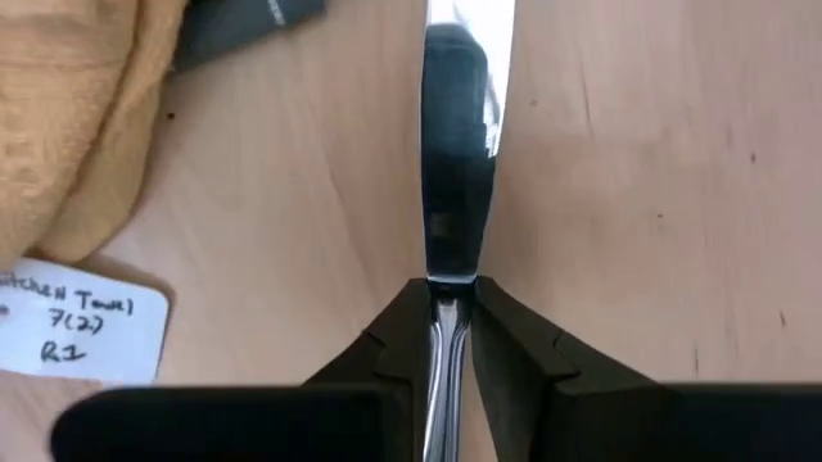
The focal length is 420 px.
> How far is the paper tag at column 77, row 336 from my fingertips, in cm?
11.0 cm.
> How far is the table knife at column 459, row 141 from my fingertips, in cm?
4.3 cm.
